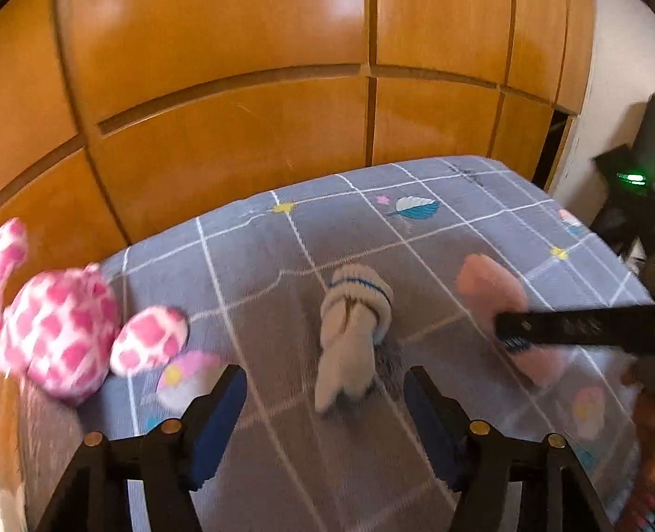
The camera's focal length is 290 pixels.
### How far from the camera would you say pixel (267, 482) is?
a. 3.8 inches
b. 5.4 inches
b.

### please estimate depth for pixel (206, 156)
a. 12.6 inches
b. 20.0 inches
a.

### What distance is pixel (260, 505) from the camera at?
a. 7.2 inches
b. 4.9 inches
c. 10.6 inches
b.

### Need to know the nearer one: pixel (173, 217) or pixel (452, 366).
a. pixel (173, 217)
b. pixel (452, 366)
b.

